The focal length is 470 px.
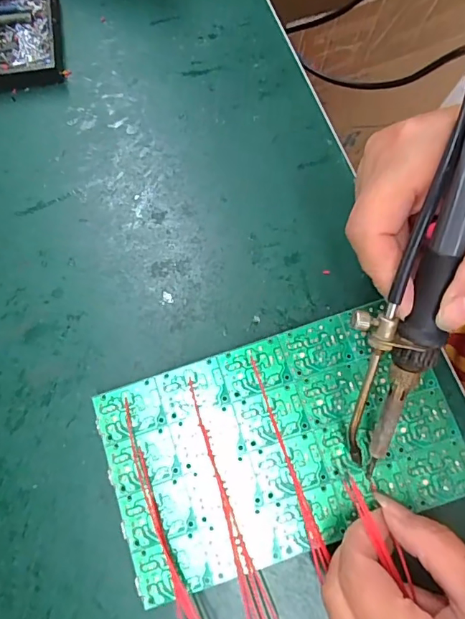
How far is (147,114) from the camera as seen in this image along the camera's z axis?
0.299 metres

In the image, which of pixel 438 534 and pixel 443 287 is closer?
pixel 443 287

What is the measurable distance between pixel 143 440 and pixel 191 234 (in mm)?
121

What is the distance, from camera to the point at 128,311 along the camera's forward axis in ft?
0.905

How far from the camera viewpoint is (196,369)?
25.8cm

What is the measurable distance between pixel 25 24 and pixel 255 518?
13.57 inches

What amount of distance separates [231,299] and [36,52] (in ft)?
0.710

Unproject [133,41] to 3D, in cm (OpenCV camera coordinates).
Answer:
(-7.1, -19.1, 31.0)

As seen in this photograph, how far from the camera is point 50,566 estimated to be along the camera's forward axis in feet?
0.835

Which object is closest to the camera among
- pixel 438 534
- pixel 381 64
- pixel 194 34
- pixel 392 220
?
pixel 392 220

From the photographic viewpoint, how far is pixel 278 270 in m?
0.281

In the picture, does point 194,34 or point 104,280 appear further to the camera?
point 194,34

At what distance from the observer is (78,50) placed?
0.307 metres

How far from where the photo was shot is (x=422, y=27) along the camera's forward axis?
23.70 inches

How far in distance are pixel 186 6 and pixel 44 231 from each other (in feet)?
0.631

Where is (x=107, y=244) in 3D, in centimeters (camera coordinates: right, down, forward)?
(-7.8, -4.2, 28.3)

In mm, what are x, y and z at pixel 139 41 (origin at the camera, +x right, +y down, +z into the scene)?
(-67, -191, 311)

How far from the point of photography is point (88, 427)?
26.6 centimetres

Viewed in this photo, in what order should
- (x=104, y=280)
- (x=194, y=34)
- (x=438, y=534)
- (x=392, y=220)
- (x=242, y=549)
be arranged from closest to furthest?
(x=392, y=220) < (x=438, y=534) < (x=242, y=549) < (x=104, y=280) < (x=194, y=34)

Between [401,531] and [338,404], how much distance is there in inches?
2.41

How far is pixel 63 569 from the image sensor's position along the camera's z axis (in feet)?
0.837

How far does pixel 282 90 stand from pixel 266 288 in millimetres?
136

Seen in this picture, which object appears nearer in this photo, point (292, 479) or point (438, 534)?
point (438, 534)
